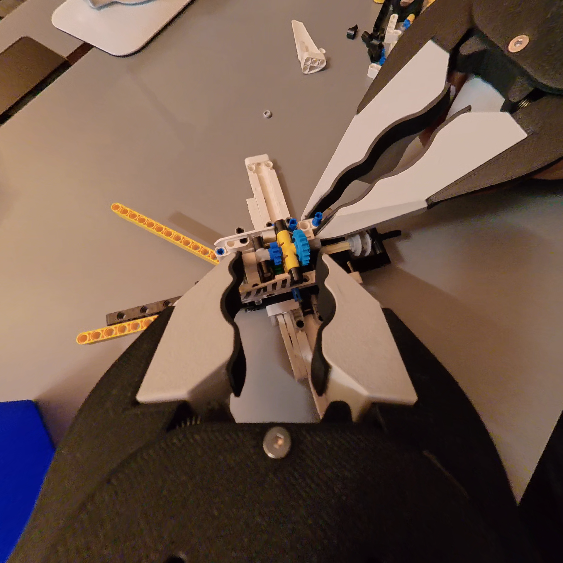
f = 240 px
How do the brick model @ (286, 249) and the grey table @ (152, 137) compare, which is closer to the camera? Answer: The brick model is nearer the lens.
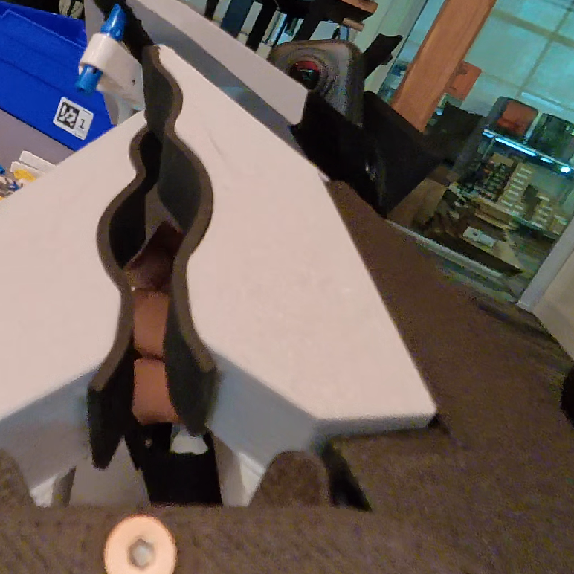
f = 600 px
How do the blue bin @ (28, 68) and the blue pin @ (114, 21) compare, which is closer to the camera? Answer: The blue pin is nearer the lens.
